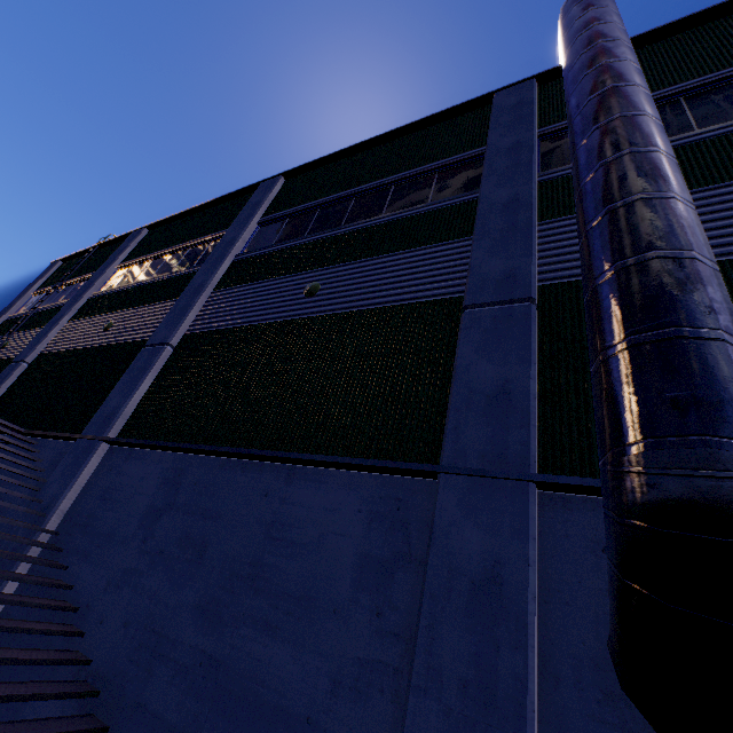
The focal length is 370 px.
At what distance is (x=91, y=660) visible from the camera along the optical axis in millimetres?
4742

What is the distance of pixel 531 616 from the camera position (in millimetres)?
3041

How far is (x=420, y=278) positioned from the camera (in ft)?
21.4

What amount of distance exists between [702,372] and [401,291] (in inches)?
184

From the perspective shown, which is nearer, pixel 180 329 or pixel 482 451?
pixel 482 451

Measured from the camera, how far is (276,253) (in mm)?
9633

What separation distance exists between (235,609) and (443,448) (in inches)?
123

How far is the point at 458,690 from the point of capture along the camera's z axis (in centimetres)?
295

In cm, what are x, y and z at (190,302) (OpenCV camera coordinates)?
(-458, -166, 955)

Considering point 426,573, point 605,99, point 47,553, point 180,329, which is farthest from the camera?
point 180,329

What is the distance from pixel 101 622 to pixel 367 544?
4.06m

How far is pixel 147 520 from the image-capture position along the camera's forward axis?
5840 millimetres

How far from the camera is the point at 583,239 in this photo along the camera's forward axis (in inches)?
152

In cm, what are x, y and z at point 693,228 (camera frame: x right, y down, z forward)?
(282, -119, 316)

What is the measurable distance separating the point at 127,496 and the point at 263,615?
3.77m

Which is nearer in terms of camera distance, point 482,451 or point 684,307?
point 684,307

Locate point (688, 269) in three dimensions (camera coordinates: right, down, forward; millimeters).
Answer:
(2498, -750, 2840)

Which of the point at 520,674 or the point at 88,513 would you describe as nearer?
the point at 520,674

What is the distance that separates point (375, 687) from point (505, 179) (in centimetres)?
777

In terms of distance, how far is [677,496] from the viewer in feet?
6.84

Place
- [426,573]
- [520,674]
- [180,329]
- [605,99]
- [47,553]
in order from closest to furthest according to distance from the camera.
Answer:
[520,674]
[426,573]
[605,99]
[47,553]
[180,329]

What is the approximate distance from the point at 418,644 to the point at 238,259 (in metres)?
9.96

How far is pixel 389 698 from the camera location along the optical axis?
3.27m
